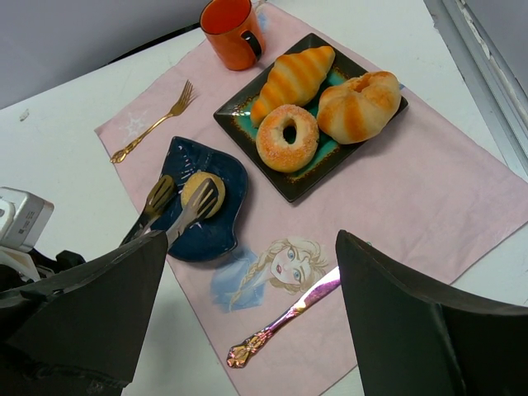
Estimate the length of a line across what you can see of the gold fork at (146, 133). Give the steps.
Physical span ≈ 18.6 cm
Endpoints: (118, 162), (191, 89)
Span in pixels = √((191 − 118)² + (162 − 89)²) = 103 px
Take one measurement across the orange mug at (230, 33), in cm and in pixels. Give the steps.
Physical span ≈ 7.9 cm
Endpoints: (211, 41), (258, 23)
Span in pixels = √((258 − 211)² + (41 − 23)²) = 50 px
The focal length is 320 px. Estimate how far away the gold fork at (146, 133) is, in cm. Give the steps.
Depth = focal length × physical span ÷ span in pixels = 320 × 18.6 ÷ 103 = 57.8 cm
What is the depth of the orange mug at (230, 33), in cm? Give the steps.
Depth = focal length × physical span ÷ span in pixels = 320 × 7.9 ÷ 50 = 50.6 cm
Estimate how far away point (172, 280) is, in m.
0.462
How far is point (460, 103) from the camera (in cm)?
42.1
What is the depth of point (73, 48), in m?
0.671
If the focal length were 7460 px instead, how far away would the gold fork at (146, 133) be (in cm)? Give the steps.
Depth = focal length × physical span ÷ span in pixels = 7460 × 18.6 ÷ 103 = 1347.1 cm
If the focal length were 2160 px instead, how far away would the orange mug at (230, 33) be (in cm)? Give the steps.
Depth = focal length × physical span ÷ span in pixels = 2160 × 7.9 ÷ 50 = 341.3 cm
